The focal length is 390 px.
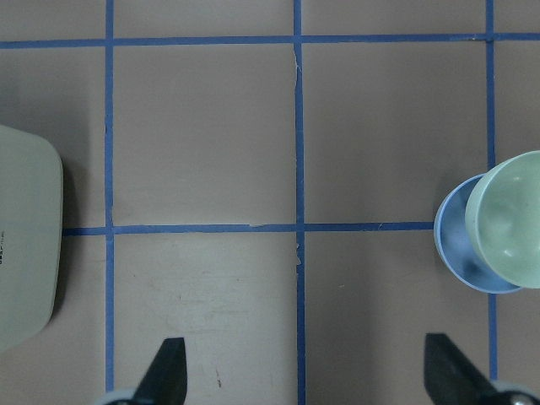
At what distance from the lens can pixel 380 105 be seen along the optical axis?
0.496 m

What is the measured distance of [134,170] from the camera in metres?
0.497

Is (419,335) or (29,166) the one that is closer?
(29,166)

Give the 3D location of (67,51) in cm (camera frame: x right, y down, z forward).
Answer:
(-26.2, -19.5, 49.9)

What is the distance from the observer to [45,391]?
1.619 feet

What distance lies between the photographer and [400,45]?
19.54 inches

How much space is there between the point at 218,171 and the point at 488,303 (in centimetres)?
37.8

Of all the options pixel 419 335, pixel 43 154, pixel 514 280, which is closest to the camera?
pixel 514 280

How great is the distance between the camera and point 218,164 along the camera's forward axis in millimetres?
496

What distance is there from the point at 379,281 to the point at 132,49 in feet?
1.409

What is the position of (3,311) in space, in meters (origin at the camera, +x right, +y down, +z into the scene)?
(-0.267, 0.107, 0.388)

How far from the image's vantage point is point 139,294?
0.495 meters

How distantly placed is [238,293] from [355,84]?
0.303 m

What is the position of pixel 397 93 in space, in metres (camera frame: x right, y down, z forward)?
(0.159, -0.140, 0.496)

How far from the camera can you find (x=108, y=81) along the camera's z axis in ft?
1.635

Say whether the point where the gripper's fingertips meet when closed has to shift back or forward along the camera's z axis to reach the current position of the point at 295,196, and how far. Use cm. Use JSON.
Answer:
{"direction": "forward", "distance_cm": 33.5}

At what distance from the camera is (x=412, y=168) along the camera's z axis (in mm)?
494

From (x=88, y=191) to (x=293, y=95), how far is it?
28.7cm

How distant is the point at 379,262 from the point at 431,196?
0.107 metres

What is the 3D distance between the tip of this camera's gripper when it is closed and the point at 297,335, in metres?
0.349

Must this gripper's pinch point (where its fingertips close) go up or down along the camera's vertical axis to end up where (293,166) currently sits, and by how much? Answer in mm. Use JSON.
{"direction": "up", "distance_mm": 105}

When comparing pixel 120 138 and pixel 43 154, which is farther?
pixel 120 138

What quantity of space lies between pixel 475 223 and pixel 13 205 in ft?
1.539

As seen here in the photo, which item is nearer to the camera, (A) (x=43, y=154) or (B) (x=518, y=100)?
(A) (x=43, y=154)

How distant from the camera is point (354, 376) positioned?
491 millimetres

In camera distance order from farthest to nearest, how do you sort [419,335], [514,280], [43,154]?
[419,335] → [43,154] → [514,280]

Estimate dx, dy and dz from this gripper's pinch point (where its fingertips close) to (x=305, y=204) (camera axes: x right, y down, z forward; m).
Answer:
(0.029, -0.057, 0.334)
